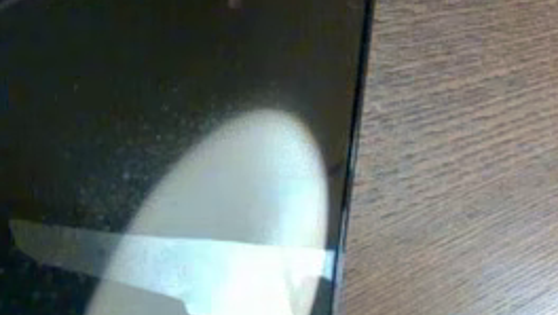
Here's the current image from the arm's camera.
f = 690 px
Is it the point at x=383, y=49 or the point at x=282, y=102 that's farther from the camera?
The point at x=383, y=49
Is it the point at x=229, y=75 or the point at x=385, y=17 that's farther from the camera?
The point at x=385, y=17
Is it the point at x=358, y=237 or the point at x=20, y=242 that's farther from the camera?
The point at x=358, y=237
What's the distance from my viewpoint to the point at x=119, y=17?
61 millimeters
